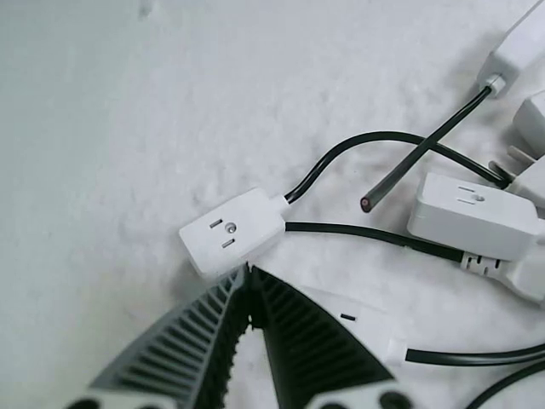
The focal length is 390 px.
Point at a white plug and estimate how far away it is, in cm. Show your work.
Position in the image: (227, 236)
Edges: (190, 258), (286, 202)
Size in pixels = sqrt((286 - 190)^2 + (258 - 202)^2) = 111 px
Real size ≈ 5.1 cm
Depth = focal length * real size / size in pixels = 390 * 5.1 / 111 = 17.9 cm
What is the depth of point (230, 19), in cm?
23.7
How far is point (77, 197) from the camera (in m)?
0.222
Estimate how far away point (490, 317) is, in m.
0.158
